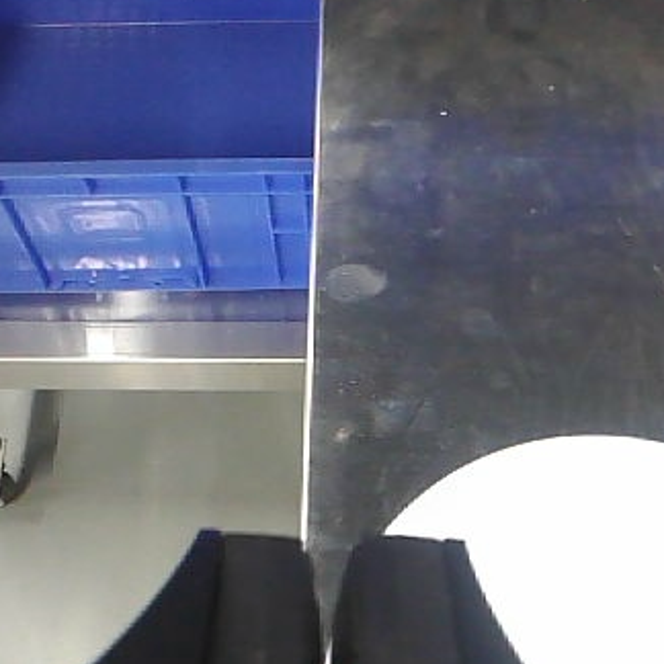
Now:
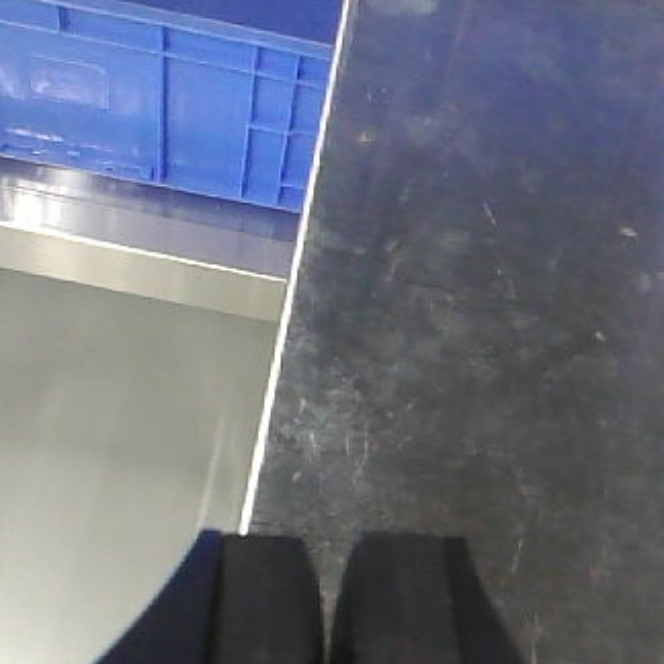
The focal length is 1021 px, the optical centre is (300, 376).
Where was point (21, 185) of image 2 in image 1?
[86, 317]
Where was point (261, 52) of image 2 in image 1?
[268, 178]
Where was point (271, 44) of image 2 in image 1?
[275, 170]
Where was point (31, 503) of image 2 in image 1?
[155, 558]
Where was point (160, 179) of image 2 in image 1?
[204, 283]
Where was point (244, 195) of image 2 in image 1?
[283, 282]
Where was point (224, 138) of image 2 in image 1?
[254, 243]
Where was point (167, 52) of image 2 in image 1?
[186, 192]
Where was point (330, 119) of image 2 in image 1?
[314, 411]
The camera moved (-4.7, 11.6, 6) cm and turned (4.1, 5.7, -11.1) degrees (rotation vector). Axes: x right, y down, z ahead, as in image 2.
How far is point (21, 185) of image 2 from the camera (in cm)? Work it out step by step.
In image 1: (86, 317)
Lens distortion: small
Corrected for the turn = (86, 317) rotated by (-4.1, -5.7, 11.1) degrees = (-12, 338)
Parallax in y = 338 - 185 = 153 px
Pixels from centre = 338 - 376 = -38 px
Depth = (focal length * move down - pixels from centre * move ahead) / parallax = (1021 * 11.6 - (-38) * 6) / 153 = (11843.6 - (-228)) / 153 = 12071.6 / 153 = 78.9 cm
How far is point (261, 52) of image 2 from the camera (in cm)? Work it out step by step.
In image 1: (268, 178)
Lens distortion: small
Corrected for the turn = (268, 178) rotated by (-4.1, -5.7, 11.1) degrees = (199, 239)
Parallax in y = 239 - 52 = 187 px
Pixels from centre = 239 - 376 = -137 px
Depth = (focal length * move down - pixels from centre * move ahead) / parallax = (1021 * 11.6 - (-137) * 6) / 187 = (11843.6 - (-822)) / 187 = 12665.6 / 187 = 67.7 cm
